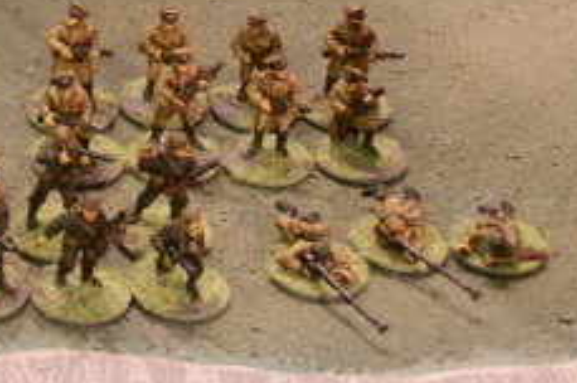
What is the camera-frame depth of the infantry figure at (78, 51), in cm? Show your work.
Edges: (71, 3), (92, 99)
True size across the view ≈ 2.7 cm
Size in the image = √((92 - 71)² + (99 - 3)²) = 98 px
Focal length ≈ 2380 px
Depth = focal length · true size / size in the image = 2380 · 2.7 / 98 = 65.6 cm
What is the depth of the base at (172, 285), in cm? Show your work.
Edges: (127, 282), (230, 301)
True size across the view ≈ 2.6 cm
Size in the image = √((230 - 127)² + (301 - 282)²) = 105 px
Depth = focal length · true size / size in the image = 2380 · 2.6 / 105 = 58.9 cm
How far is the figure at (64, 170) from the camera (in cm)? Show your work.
Edges: (75, 129), (28, 229)
True size across the view ≈ 2.8 cm
Size in the image = √((75 - 28)² + (229 - 129)²) = 110 px
Depth = focal length · true size / size in the image = 2380 · 2.8 / 110 = 60.6 cm
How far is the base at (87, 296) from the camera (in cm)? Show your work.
Edges: (30, 296), (132, 299)
True size across the view ≈ 2.5 cm
Size in the image = √((132 - 30)² + (299 - 296)²) = 102 px
Depth = focal length · true size / size in the image = 2380 · 2.5 / 102 = 58.3 cm
